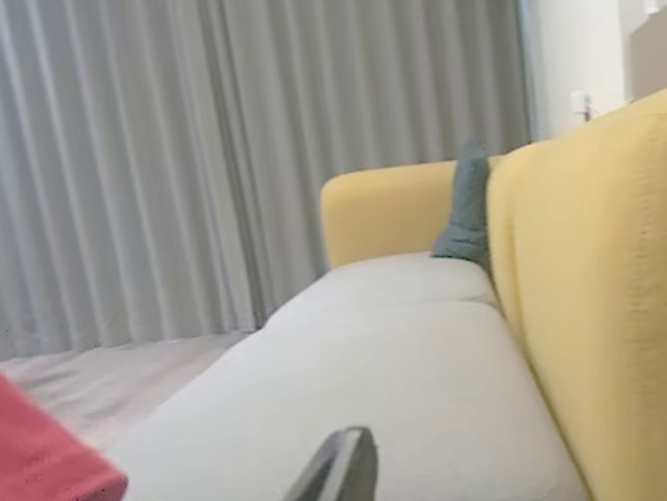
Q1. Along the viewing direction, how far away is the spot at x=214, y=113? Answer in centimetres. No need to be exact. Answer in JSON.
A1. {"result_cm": 397}

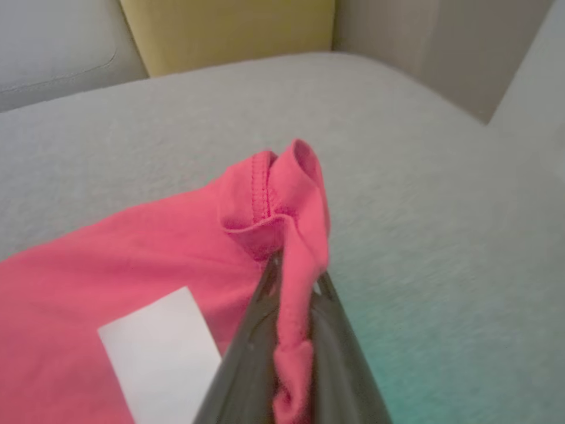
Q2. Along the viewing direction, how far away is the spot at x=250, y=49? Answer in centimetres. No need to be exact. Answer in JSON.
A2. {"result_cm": 46}

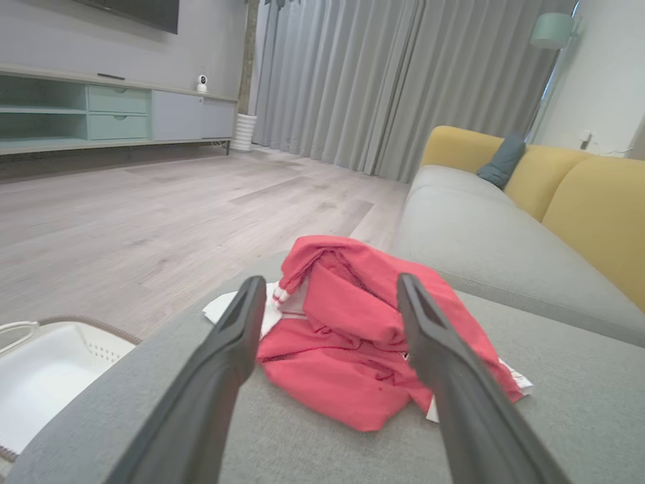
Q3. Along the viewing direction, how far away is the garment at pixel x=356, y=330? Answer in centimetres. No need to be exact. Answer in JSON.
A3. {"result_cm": 27}

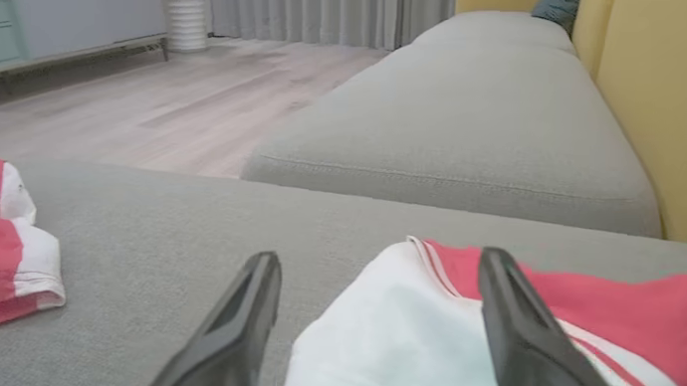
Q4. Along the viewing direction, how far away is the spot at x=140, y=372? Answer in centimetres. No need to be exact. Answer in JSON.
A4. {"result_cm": 25}

